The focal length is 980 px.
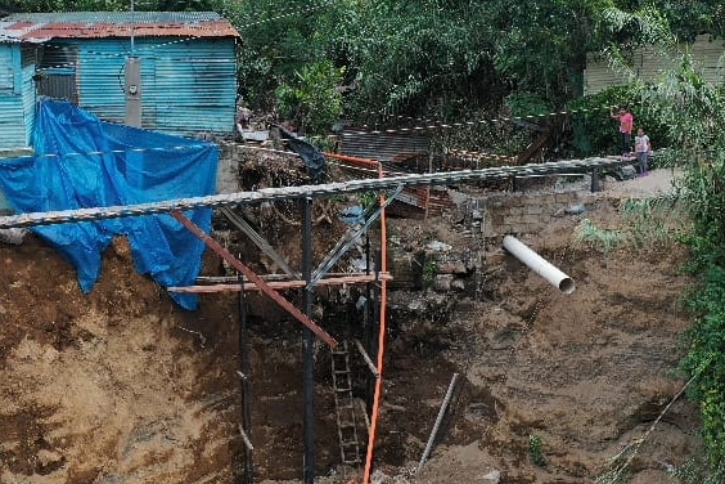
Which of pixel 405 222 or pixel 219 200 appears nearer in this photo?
pixel 219 200

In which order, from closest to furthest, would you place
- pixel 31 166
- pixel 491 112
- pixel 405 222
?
pixel 31 166
pixel 405 222
pixel 491 112

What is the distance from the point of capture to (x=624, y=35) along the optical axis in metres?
18.3

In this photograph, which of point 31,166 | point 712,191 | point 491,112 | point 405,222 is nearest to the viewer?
point 712,191

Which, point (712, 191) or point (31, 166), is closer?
point (712, 191)

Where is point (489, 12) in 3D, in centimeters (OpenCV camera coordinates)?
(234, -425, 1820)

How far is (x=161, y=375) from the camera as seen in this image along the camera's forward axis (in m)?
15.5

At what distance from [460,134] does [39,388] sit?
9.56 meters

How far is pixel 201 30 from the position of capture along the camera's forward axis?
17.1 metres

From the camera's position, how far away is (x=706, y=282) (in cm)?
1232

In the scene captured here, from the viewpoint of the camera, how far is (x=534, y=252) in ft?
52.0

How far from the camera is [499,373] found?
1618 centimetres

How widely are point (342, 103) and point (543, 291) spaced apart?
7461mm

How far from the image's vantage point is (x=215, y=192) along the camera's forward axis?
16.0m

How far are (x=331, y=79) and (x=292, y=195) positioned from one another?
7698 millimetres

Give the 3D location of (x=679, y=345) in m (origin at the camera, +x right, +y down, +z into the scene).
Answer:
(4.43, 1.44, 14.12)

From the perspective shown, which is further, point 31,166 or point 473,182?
point 473,182

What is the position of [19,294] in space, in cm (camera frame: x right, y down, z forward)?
(-495, 76, 1394)

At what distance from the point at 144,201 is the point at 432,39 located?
7946 millimetres

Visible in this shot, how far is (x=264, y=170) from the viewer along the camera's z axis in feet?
54.5

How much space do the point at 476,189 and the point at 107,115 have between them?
687 centimetres

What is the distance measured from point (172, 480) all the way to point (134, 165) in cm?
494

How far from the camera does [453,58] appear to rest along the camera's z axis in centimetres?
2050
